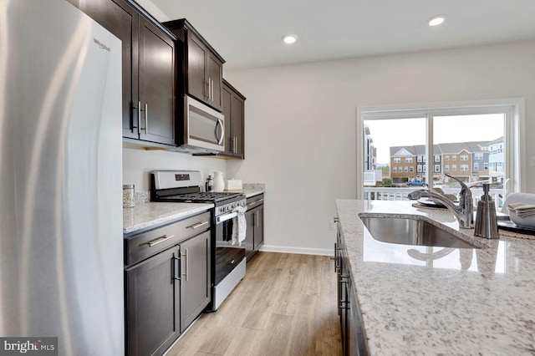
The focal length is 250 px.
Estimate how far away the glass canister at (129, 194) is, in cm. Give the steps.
Endpoints: (128, 184), (129, 207)
True size ~ 17.3 cm
Size in the image = sqrt((129 - 128)**2 + (207 - 184)**2) = 23 px
Depth = focal length * true size / size in the image = 250 * 17.3 / 23 = 188.0 cm
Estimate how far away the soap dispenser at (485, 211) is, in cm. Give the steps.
Endpoints: (483, 183), (490, 239)
True size ~ 21.4 cm
Size in the image = sqrt((490 - 483)**2 + (239 - 183)**2) = 56 px
Depth = focal length * true size / size in the image = 250 * 21.4 / 56 = 95.5 cm
